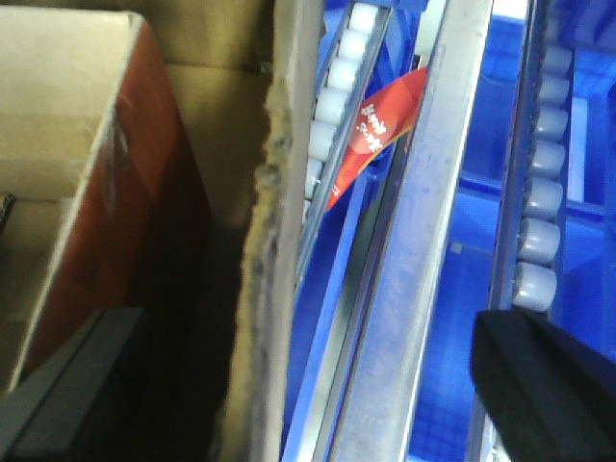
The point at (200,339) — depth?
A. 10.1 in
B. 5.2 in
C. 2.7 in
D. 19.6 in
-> A
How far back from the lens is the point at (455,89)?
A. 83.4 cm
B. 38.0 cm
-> B
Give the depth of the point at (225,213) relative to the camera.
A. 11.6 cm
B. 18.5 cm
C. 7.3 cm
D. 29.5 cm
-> D
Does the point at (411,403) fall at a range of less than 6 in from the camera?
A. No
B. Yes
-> A
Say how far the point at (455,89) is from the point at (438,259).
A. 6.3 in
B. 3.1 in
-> A
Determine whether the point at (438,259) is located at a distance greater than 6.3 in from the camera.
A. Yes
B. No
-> A
